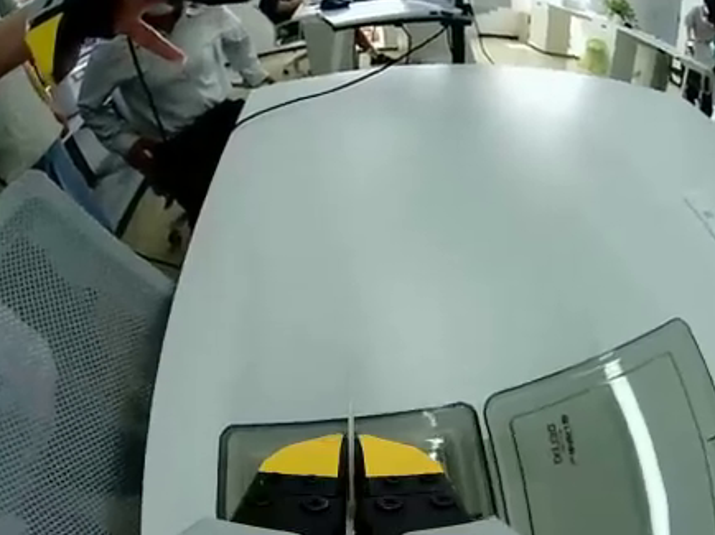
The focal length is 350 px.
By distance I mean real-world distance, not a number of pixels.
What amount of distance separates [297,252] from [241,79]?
3.872 ft

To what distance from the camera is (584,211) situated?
0.279 m

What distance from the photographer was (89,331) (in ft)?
0.633

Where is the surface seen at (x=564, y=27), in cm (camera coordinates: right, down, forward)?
(258.4, -297.3, 292.9)

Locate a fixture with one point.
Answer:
(351, 478)

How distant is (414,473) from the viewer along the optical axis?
8.1 cm

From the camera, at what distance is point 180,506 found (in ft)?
0.480

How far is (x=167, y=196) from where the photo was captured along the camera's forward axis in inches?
44.66

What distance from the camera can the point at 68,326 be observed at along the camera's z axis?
17.8 cm

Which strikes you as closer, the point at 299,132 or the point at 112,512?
the point at 112,512

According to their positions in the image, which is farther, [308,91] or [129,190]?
[129,190]

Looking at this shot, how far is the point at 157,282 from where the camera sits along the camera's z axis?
0.837 feet

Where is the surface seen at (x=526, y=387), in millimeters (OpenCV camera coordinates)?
(79, 54, 140)

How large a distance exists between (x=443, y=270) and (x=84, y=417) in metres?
0.279

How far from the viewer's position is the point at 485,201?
295 mm

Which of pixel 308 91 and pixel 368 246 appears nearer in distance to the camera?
pixel 368 246

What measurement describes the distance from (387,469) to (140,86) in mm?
1141
